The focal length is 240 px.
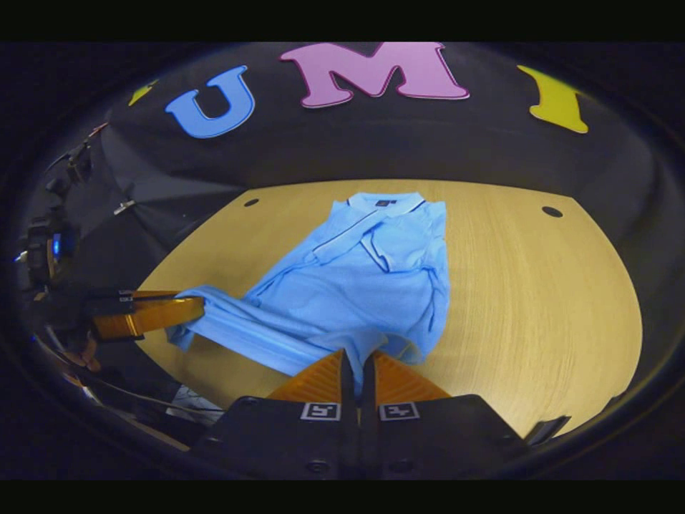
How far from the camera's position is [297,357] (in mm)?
156

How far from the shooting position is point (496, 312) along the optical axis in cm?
27.1

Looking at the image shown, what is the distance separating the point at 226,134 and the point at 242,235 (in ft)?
1.197

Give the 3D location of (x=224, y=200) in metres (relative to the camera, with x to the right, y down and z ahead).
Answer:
(-0.473, -0.255, 0.800)

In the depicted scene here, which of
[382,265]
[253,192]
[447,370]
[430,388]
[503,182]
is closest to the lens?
[430,388]

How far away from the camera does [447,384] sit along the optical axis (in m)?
0.216

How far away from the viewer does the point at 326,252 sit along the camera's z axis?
0.441 metres

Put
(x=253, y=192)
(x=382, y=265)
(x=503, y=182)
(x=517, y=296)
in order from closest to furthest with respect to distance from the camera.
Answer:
(x=517, y=296)
(x=382, y=265)
(x=503, y=182)
(x=253, y=192)

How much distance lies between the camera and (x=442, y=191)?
0.528m

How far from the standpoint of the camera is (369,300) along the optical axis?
348mm

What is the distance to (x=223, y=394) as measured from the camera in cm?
25.5

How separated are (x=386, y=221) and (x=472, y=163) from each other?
12.80 inches

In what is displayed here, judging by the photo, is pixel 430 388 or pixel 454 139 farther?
pixel 454 139

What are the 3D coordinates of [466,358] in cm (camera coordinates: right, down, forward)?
(15.8, 14.8, 23.6)

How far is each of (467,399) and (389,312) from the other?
259 mm

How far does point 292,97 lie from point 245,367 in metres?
0.653

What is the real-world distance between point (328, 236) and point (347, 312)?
199 millimetres

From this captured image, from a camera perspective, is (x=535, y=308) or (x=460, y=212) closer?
(x=535, y=308)

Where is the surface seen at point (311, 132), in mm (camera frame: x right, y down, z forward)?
(-88, -383, 529)

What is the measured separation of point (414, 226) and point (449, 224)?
77 millimetres

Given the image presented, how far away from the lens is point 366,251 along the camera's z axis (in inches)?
16.88

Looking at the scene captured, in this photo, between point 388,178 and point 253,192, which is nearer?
point 388,178

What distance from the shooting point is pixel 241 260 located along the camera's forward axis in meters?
0.519
